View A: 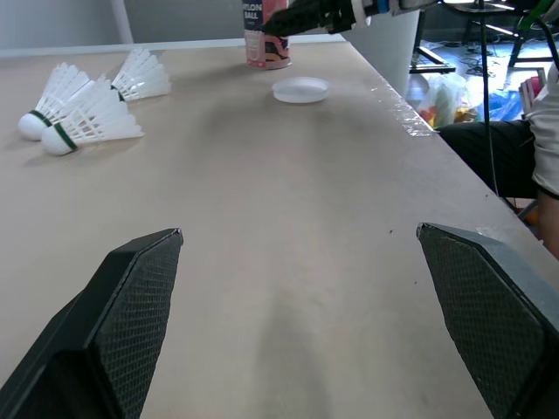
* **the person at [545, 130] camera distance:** 25 in
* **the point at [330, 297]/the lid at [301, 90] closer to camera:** the point at [330, 297]
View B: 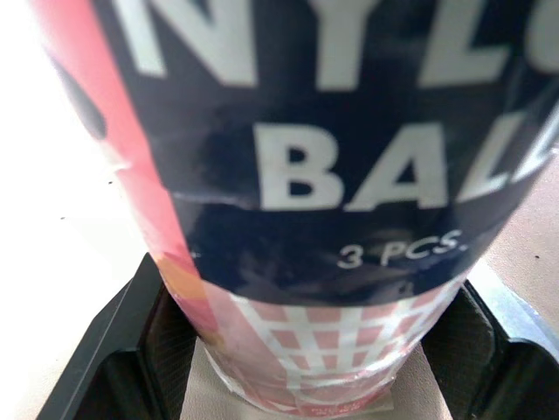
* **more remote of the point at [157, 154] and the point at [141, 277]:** the point at [141, 277]
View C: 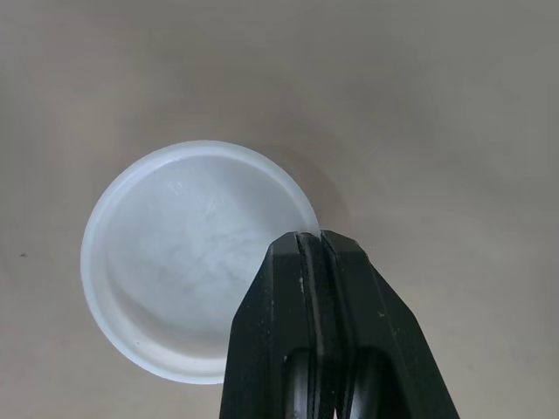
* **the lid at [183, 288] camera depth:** 4 in
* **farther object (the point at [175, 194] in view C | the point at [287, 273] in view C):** the point at [175, 194] in view C
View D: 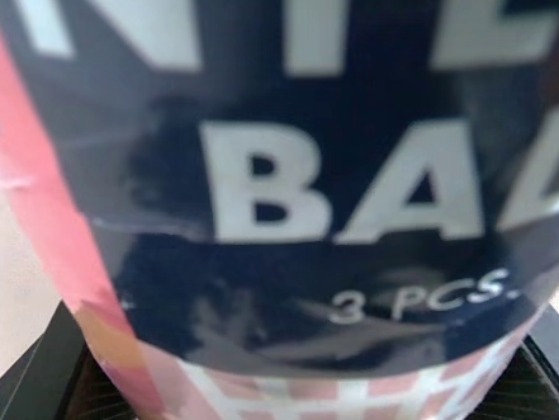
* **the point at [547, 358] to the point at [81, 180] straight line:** 2 in
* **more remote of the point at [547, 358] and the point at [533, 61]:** the point at [547, 358]
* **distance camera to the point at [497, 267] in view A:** 3 in
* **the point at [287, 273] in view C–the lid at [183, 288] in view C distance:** 2 in
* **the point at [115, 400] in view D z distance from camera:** 3 in
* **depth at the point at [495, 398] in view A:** 3 in
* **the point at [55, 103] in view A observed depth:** 13 in
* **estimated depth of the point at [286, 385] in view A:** 5 in
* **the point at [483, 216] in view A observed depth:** 8 in
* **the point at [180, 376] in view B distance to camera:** 3 in
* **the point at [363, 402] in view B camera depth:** 3 in
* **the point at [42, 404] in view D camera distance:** 2 in
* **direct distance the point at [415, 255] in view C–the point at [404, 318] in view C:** 2 in
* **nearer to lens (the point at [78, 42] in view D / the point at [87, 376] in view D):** the point at [78, 42] in view D
